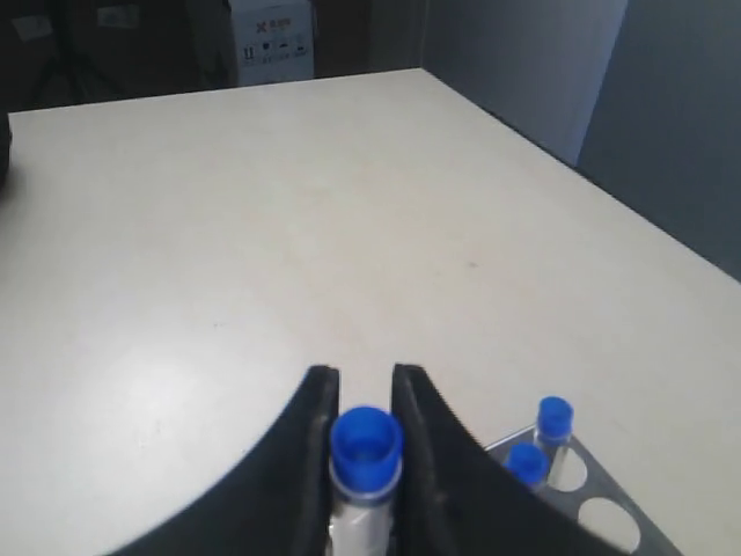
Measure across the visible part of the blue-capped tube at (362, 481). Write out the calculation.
Actual span ~ 1.0 cm
Opposite edges: (332, 481), (397, 481)
Span in the image = 397 - 332 = 65 px
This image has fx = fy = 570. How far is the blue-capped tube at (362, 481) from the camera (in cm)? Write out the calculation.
Depth = focal length * actual span / span in the image = 570 * 1.0 / 65 = 8.8 cm
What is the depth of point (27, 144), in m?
0.554
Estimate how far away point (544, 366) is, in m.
0.379
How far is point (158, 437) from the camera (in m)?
0.316
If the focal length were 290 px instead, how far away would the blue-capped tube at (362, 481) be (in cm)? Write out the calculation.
Depth = focal length * actual span / span in the image = 290 * 1.0 / 65 = 4.5 cm
